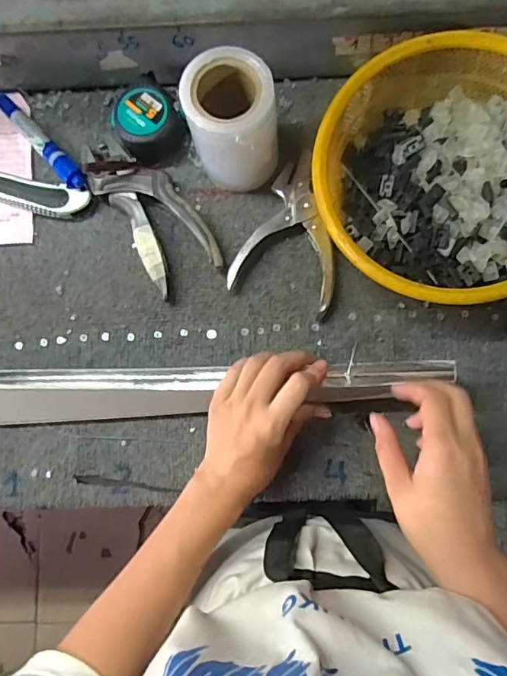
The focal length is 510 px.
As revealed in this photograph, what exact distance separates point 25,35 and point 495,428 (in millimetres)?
545

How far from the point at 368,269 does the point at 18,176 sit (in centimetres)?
35.5

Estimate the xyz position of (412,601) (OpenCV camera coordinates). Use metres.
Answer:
(0.099, 0.163, 0.303)

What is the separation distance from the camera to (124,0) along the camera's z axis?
1.530 feet

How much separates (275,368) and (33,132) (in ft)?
1.11

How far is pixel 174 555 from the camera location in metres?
0.40

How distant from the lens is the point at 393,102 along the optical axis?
49.4cm

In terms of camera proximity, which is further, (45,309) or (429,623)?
(45,309)

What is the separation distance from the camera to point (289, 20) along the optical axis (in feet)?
1.48

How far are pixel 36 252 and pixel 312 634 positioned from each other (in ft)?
1.38

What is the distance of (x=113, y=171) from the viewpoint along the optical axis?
49.9 centimetres

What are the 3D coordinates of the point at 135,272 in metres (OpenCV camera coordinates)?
(-0.114, -0.063, 0.504)

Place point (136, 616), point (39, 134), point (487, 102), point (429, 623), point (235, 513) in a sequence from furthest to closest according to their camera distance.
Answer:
point (39, 134) > point (487, 102) > point (235, 513) > point (136, 616) > point (429, 623)

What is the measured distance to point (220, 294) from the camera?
0.50 meters

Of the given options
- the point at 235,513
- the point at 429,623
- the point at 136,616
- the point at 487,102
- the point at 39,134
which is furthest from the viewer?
the point at 39,134

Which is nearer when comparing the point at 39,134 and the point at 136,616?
the point at 136,616

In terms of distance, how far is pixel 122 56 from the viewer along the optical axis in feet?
1.62

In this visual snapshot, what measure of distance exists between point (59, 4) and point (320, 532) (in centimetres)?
50.7

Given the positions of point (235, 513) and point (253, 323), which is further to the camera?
point (253, 323)

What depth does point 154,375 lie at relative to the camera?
434 millimetres

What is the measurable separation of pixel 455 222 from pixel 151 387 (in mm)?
300

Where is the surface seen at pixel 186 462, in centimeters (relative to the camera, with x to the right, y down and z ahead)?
(-6.1, 11.6, 46.9)

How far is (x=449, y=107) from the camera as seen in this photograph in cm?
47.6
